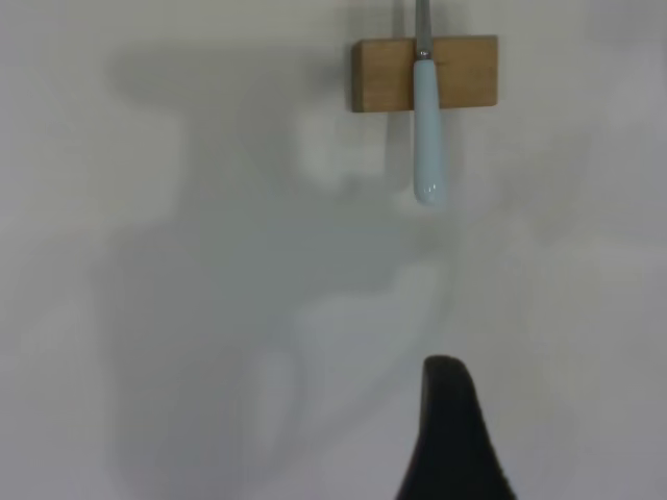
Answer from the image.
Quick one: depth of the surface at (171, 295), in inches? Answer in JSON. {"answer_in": 12.3}
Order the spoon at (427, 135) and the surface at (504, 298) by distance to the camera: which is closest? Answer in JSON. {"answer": "spoon at (427, 135)"}
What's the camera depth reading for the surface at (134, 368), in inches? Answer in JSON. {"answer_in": 12.5}
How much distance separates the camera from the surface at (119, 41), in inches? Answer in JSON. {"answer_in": 11.7}
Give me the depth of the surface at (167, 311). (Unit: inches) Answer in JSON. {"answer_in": 12.4}
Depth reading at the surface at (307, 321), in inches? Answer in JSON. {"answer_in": 12.8}
